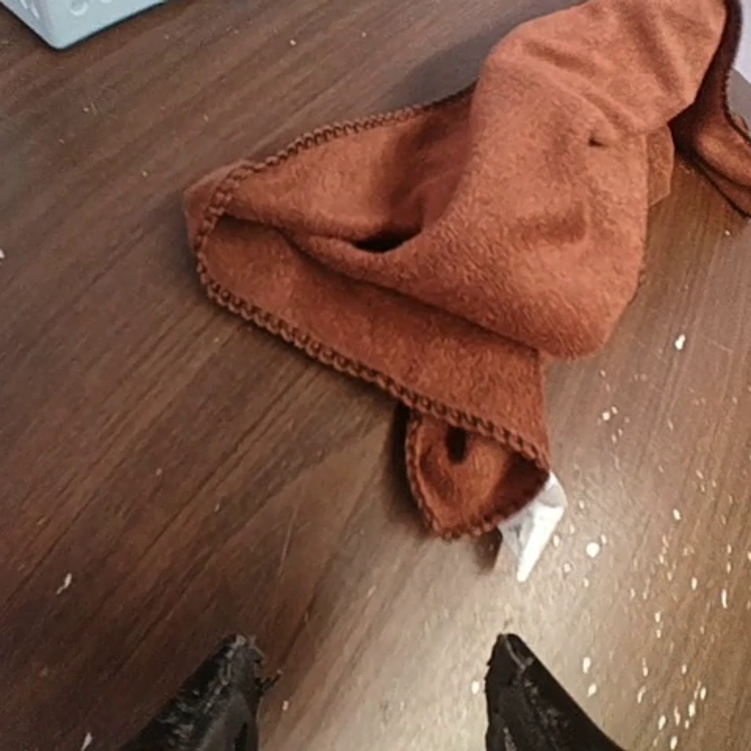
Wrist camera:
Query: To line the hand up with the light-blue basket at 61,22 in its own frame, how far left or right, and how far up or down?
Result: left: 0.13 m / up: 0.17 m
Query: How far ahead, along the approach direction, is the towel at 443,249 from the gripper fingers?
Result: 0.08 m
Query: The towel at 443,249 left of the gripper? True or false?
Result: false
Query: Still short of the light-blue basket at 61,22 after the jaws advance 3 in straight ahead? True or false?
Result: true
